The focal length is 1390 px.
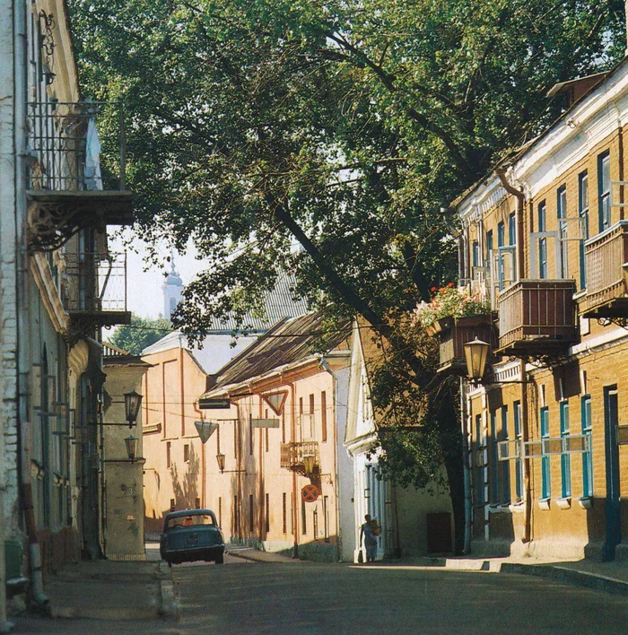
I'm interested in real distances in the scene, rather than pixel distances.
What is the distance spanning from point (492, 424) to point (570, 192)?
25.4ft

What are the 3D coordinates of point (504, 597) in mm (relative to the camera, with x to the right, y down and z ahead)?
(2131, 3134, 15492)

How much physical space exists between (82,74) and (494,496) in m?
14.7

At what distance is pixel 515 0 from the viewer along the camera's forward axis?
29.7m

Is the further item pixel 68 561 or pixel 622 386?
pixel 68 561

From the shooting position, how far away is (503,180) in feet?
88.5

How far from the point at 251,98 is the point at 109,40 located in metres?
3.98

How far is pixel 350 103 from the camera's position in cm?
3234

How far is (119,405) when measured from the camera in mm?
53500

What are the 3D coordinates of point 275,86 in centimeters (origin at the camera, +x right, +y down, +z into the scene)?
(-91, -551, 3303)

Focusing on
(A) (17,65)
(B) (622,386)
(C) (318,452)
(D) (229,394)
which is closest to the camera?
(A) (17,65)

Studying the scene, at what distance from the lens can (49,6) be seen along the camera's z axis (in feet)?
68.1

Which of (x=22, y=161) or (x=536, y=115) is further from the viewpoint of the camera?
(x=536, y=115)

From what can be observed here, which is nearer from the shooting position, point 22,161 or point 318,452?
point 22,161

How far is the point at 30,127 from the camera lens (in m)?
16.8

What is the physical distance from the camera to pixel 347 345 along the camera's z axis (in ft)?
151

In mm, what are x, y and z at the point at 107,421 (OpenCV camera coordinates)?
(-7996, 4007, 53594)

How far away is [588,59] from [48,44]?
14.9 metres

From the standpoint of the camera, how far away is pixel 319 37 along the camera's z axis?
103 feet

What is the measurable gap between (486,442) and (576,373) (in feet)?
23.4

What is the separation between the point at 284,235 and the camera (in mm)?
34188

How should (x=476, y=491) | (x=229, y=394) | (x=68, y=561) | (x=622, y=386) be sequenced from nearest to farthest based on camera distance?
(x=622, y=386) → (x=68, y=561) → (x=476, y=491) → (x=229, y=394)

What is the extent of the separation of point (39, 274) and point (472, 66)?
44.6ft
